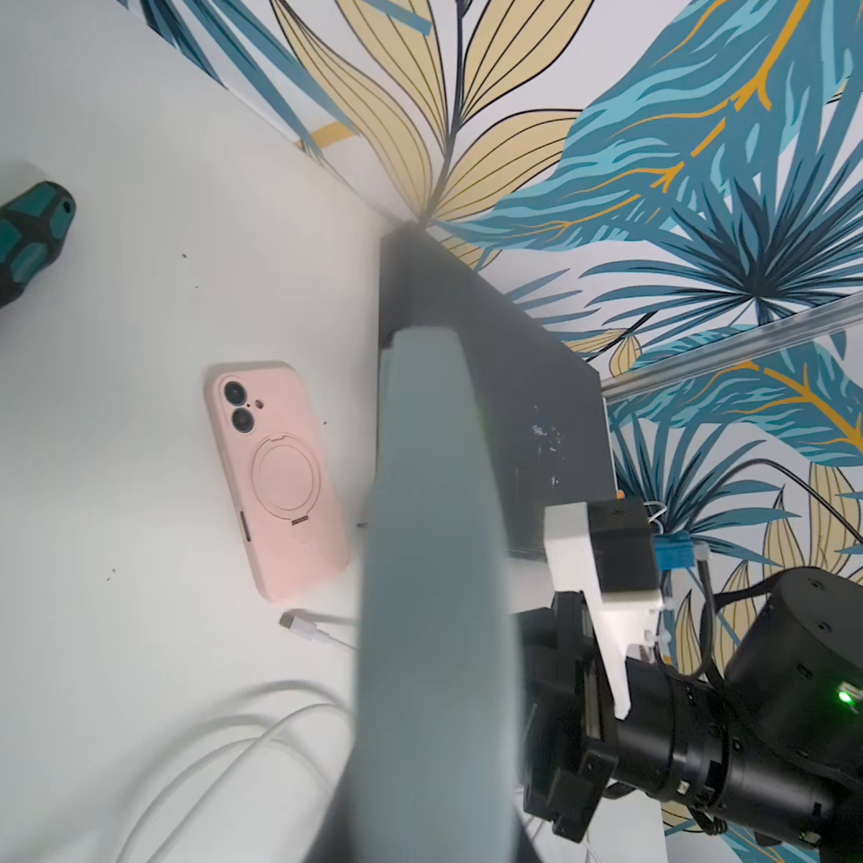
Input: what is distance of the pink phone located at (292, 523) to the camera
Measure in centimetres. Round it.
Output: 34 cm.
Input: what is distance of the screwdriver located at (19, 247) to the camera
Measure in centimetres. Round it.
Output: 24 cm.
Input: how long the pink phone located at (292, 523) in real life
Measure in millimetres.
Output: I'd put the pink phone located at (292, 523) at 151 mm.
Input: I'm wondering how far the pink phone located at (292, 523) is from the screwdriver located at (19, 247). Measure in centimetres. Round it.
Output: Approximately 21 cm.
